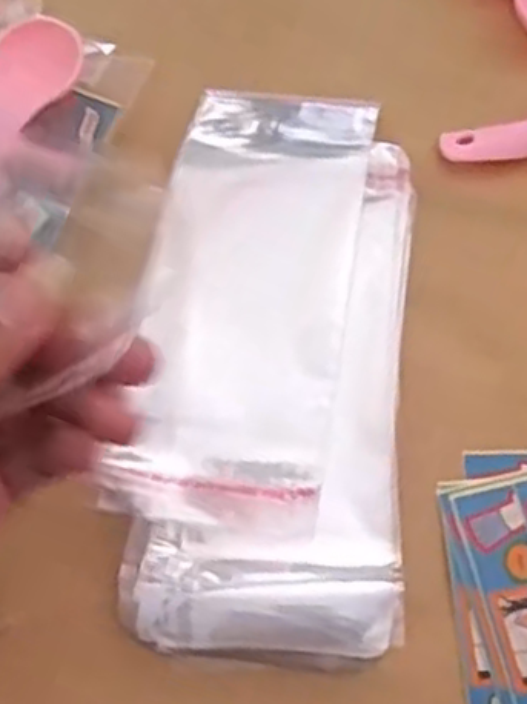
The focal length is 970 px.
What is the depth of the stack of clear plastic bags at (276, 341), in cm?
34.3
